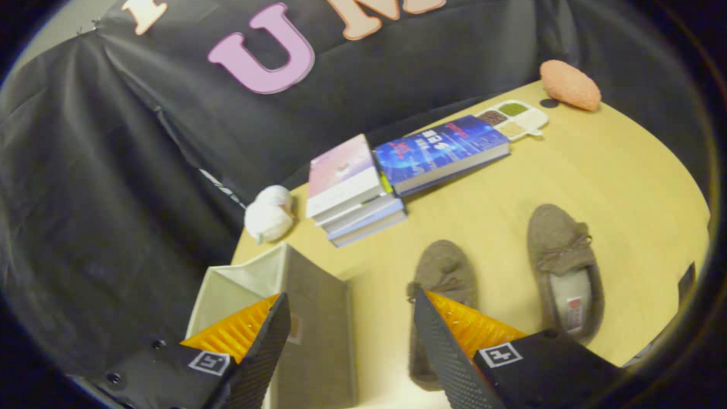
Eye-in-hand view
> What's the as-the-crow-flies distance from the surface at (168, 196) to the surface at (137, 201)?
14.2 centimeters
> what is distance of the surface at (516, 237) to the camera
32.6 centimeters
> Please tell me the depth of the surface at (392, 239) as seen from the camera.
45.6 centimeters
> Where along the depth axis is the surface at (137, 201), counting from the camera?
57.6 centimeters
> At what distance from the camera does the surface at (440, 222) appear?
42.7 centimeters
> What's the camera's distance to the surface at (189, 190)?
81.4 centimeters
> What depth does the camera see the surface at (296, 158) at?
89.9 centimeters
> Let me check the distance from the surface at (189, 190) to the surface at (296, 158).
45.5 centimeters
